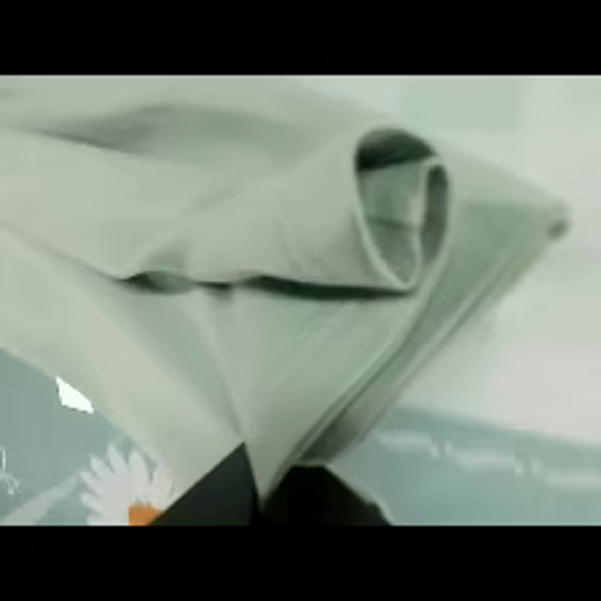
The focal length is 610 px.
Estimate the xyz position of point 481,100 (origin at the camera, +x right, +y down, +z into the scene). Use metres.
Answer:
(0.074, -0.078, 0.207)

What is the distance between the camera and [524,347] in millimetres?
235

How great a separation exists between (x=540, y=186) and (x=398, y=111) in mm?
56

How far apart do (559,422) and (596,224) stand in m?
0.08

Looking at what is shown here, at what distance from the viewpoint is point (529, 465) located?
25.4 centimetres

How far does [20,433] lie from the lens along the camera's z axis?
0.46 meters

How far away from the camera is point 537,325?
229 millimetres

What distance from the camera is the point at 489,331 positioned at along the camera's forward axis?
0.24 meters

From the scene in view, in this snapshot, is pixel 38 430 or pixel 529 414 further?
pixel 38 430

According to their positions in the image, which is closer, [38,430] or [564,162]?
[564,162]

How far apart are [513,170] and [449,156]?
2.2cm

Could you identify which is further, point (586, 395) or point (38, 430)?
point (38, 430)

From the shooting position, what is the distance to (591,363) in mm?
226

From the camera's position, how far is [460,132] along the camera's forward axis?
214mm

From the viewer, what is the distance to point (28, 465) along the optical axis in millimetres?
471

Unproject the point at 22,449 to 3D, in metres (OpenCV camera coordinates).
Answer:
(-0.180, 0.087, 0.465)

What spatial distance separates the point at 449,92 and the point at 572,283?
0.08 meters

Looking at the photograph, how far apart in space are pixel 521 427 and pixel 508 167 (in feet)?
0.34

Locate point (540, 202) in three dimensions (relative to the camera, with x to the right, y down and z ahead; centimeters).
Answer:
(9.5, -4.5, 21.0)

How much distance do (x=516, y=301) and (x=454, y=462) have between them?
0.08 meters

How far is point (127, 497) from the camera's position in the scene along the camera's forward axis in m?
0.42
